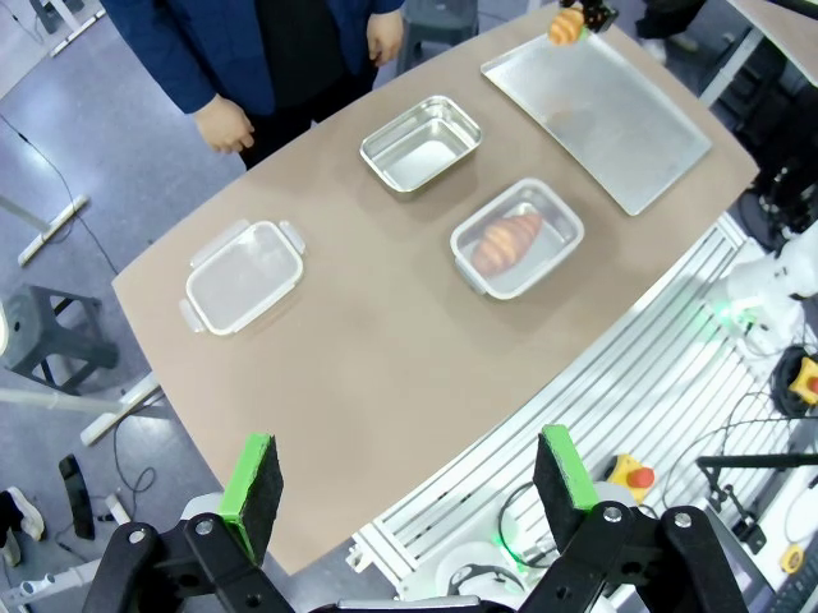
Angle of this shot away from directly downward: 15 degrees
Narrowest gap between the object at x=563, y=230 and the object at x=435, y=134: 10.7 centimetres
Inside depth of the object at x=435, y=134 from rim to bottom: 5.4 centimetres
